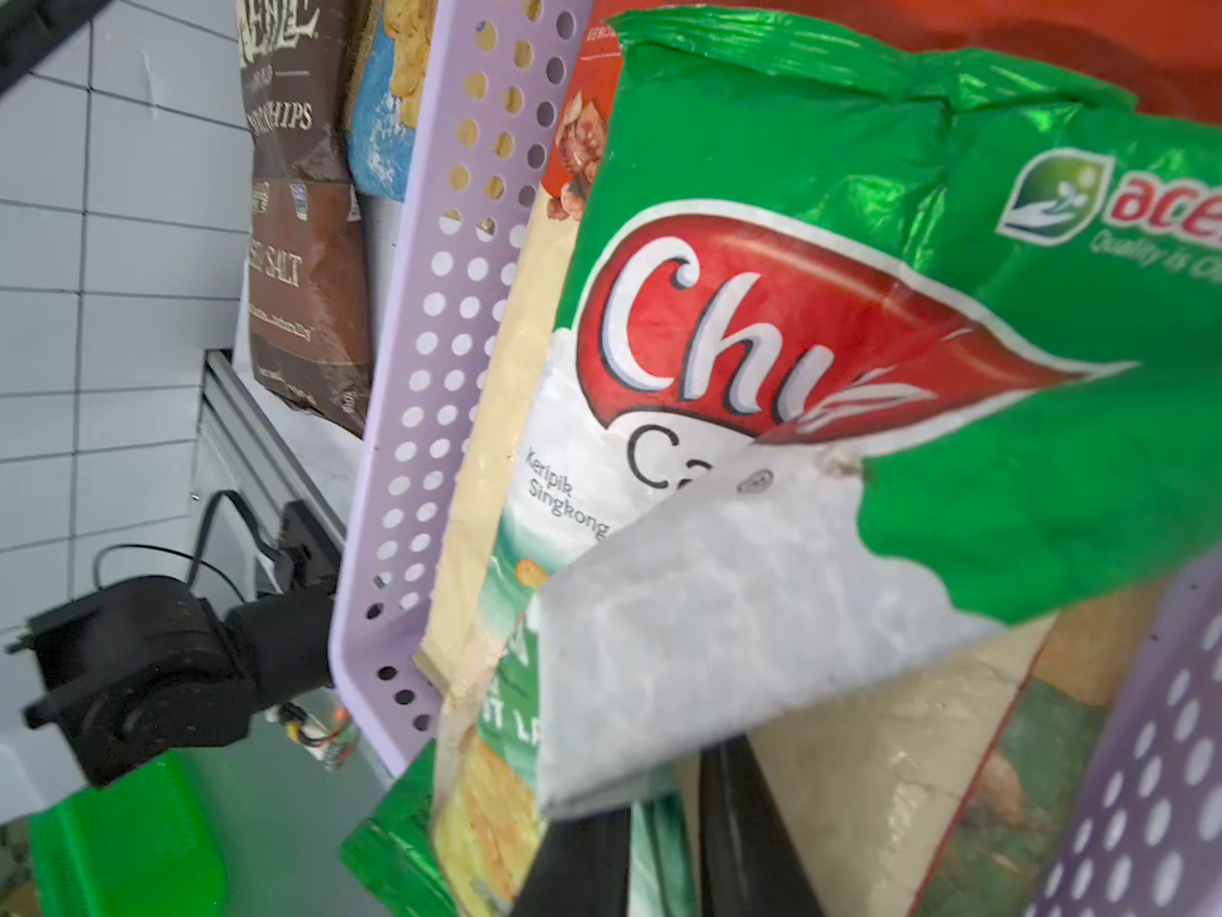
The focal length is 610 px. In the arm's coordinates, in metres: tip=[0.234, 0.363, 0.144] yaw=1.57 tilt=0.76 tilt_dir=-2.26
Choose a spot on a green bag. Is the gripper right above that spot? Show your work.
Green bag: pixel (1056, 324)
Where the gripper would land: (796, 653)
Offset right in the picture ≈ 0.047 m
Offset up in the picture ≈ 0.063 m
Picture right, in the arm's axes = (cos(yaw), sin(yaw)) = (cos(1.57), sin(1.57)) = (0.001, 1.000)
Picture up, in the arm's axes = (-sin(yaw), cos(yaw)) = (-1.000, 0.001)
Move = offset right × picture right + offset up × picture up = 0.047 × (0.001, 1.000) + 0.063 × (-1.000, 0.001) = (-0.063, 0.047) m
Target = tip + move = (0.234, 0.363) + (-0.063, 0.047) = (0.171, 0.410) m
Distance to move = √((-0.063)² + 0.047²) = 0.079 m
Lined up (within 0.02 m)? 0.079 ≥ 0.02, so no
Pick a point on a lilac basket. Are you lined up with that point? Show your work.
Lilac basket: pixel (1201, 840)
Where the gripper would land: (796, 653)
Offset right in the picture ≈ 0.067 m
Offset up in the picture ≈ -0.016 m
Picture right, in the arm's axes = (cos(yaw), sin(yaw)) = (cos(1.57), sin(1.57)) = (0.001, 1.000)
Picture up, in the arm's axes = (-sin(yaw), cos(yaw)) = (-1.000, 0.001)
Move = offset right × picture right + offset up × picture up = 0.067 × (0.001, 1.000) + (-0.016) × (-1.000, 0.001) = (0.016, 0.067) m
Target = tip + move = (0.234, 0.363) + (0.016, 0.067) = (0.250, 0.430) m
Distance to move = √(0.016² + 0.067²) = 0.069 m
Lined up (within 0.02 m)? 0.069 ≥ 0.02, so no
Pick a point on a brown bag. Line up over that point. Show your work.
Brown bag: pixel (310, 354)
Where the gripper would land: (796, 653)
Offset right in the picture ≈ -0.353 m
Offset up in the picture ≈ 0.075 m
Picture right, in the arm's axes = (cos(yaw), sin(yaw)) = (cos(1.57), sin(1.57)) = (0.001, 1.000)
Picture up, in the arm's axes = (-sin(yaw), cos(yaw)) = (-1.000, 0.001)
Move = offset right × picture right + offset up × picture up = -0.353 × (0.001, 1.000) + 0.075 × (-1.000, 0.001) = (-0.075, -0.353) m
Target = tip + move = (0.234, 0.363) + (-0.075, -0.353) = (0.159, 0.010) m
Distance to move = √((-0.075)² + (-0.353)²) = 0.361 m
Lined up before moving (within 0.02 m)? 0.361 ≥ 0.02, so no
